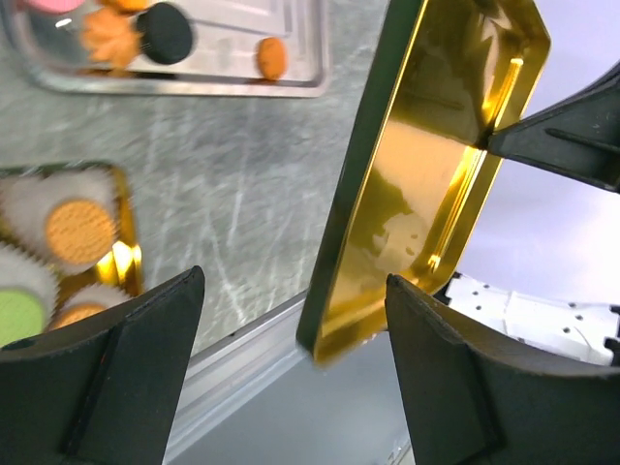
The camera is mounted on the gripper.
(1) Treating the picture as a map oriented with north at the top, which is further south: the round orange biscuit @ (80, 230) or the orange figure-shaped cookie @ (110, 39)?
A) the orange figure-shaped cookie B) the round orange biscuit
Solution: B
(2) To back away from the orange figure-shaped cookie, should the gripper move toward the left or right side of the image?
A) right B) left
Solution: A
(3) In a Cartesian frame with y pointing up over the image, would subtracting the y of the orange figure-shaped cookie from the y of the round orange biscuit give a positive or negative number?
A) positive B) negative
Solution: B
